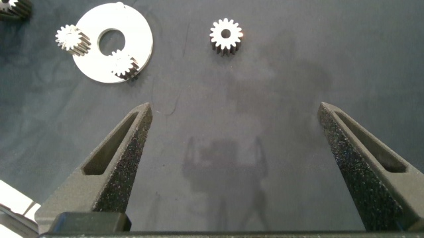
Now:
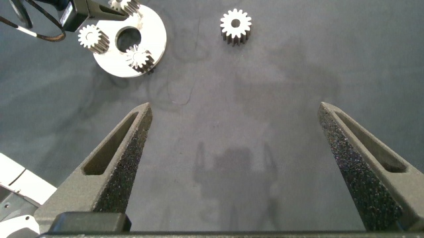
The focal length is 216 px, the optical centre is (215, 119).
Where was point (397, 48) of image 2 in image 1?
[385, 68]
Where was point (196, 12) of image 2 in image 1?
[185, 18]
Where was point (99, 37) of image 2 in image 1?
[79, 39]
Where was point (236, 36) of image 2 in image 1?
[225, 47]
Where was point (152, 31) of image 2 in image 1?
[138, 35]
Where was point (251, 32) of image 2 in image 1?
[241, 43]
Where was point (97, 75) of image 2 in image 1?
[76, 79]
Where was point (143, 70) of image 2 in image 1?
[126, 77]
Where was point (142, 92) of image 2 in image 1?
[125, 99]
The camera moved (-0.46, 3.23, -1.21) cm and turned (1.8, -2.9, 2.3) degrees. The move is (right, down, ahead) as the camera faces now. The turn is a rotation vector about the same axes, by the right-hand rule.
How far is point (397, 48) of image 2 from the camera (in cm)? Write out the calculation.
Same point in image 1: (385, 68)
Lens distortion: small
With the camera's turn undone = (385, 68) rotated by (-1.8, 2.9, -2.3) degrees = (400, 66)
Parallax in y = 66 - 48 = 18 px
Pixels from centre = 66 - 119 = -53 px
Depth = (focal length * move down - pixels from centre * move ahead) / parallax = (216 * 3.23 - (-53) * (-1.21)) / 18 = (697.68 - 64.13) / 18 = 633.55 / 18 = 35.2 cm
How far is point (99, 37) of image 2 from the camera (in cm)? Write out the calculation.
Same point in image 1: (79, 39)
Lens distortion: small
With the camera's turn undone = (79, 39) rotated by (-1.8, 2.9, -2.3) degrees = (92, 54)
Parallax in y = 54 - 37 = 17 px
Pixels from centre = 54 - 119 = -65 px
Depth = (focal length * move down - pixels from centre * move ahead) / parallax = (216 * 3.23 - (-65) * (-1.21)) / 17 = (697.68 - 78.65) / 17 = 619.03 / 17 = 36.4 cm
